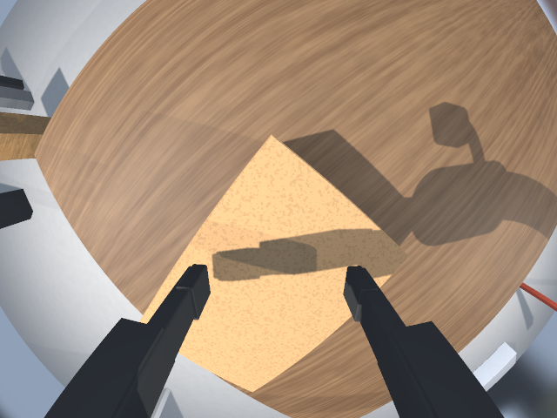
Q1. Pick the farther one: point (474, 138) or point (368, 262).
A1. point (474, 138)

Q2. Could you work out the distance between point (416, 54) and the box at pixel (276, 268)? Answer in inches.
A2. That's roughly 10.0 inches.

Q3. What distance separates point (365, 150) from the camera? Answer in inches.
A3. Estimated at 7.8 inches.

